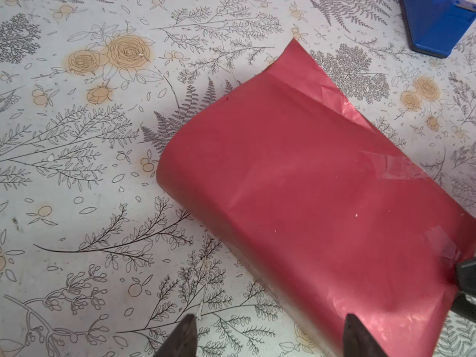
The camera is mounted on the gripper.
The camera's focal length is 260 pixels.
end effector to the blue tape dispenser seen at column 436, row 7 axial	34.0 cm
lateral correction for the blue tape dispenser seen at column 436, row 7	Right
